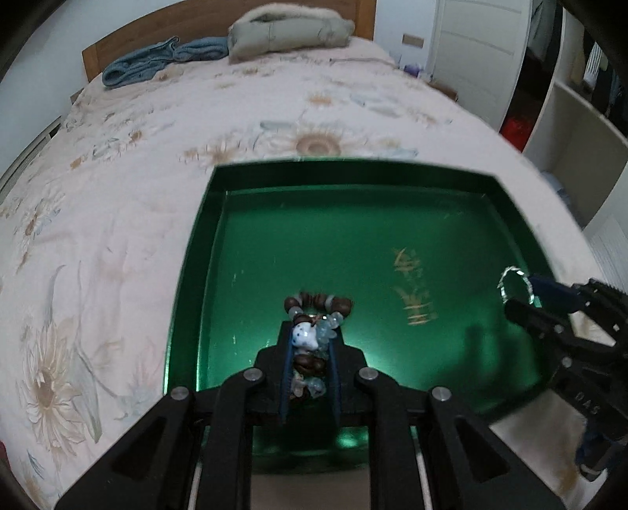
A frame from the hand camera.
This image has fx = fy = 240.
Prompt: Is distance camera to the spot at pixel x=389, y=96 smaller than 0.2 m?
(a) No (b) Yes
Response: (a) No

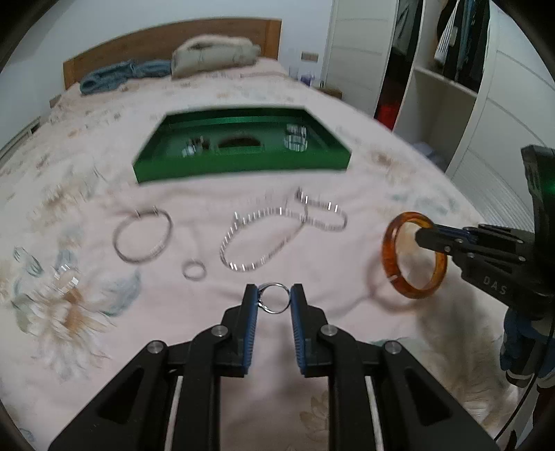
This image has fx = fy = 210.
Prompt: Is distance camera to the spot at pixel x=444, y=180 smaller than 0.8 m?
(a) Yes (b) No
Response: (a) Yes

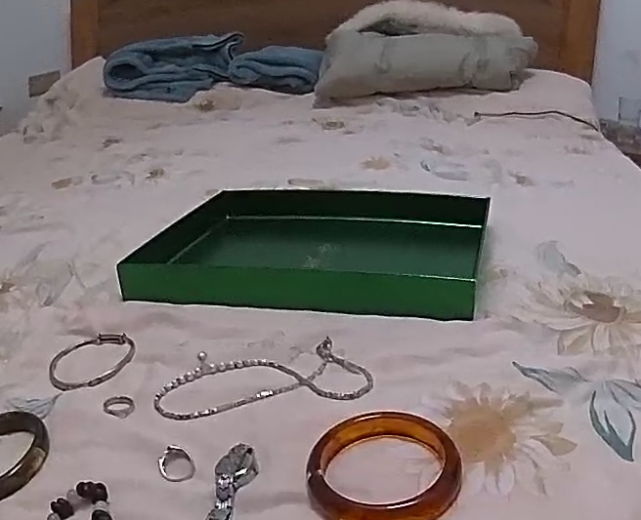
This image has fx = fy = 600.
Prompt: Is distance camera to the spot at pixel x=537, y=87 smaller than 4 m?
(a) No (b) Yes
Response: (b) Yes

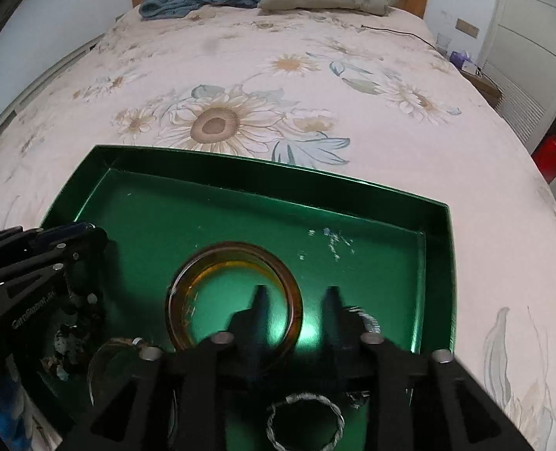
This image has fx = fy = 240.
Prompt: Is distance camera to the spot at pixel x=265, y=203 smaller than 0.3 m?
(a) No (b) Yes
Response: (b) Yes

